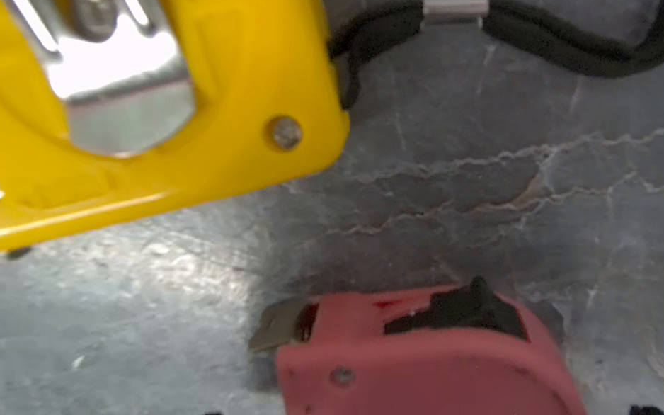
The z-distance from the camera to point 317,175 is 97 mm.
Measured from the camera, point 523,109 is 87 mm away.
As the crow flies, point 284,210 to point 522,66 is 54 mm.
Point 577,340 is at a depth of 102 mm.
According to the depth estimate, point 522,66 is 84 mm from the camera.
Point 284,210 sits 101 mm from the camera.
